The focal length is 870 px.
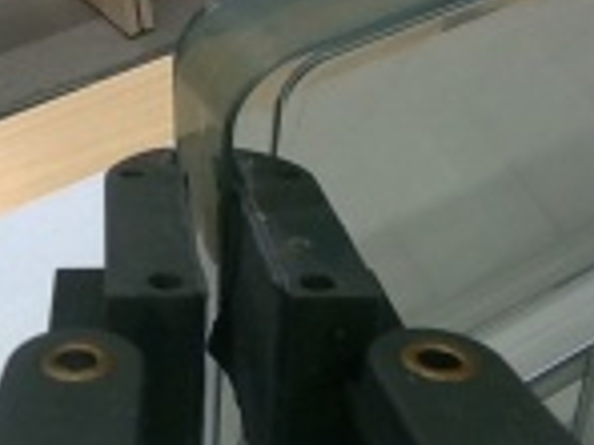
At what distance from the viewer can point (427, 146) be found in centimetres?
16.9

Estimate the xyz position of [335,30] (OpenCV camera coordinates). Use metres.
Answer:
(0.004, -0.022, 0.100)

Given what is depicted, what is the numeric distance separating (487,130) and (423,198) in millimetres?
18

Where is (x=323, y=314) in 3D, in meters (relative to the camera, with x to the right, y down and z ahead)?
(0.002, 0.008, 0.077)

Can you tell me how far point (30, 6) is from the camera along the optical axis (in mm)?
1874

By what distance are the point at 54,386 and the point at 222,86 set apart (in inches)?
1.75

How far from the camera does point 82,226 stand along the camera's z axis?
0.32m

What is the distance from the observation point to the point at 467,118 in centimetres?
17.1

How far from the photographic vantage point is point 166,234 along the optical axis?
0.09 metres

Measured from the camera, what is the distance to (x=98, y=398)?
0.07 m

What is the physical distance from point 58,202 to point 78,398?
10.77 inches

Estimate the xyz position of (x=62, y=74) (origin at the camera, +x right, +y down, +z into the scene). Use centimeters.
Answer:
(-45.5, -28.8, 163.3)

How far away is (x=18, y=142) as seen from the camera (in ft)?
1.29

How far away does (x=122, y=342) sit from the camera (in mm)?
73

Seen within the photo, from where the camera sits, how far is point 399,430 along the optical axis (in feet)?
0.22

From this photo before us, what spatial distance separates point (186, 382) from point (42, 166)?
0.32 metres

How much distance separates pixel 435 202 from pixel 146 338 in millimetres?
113
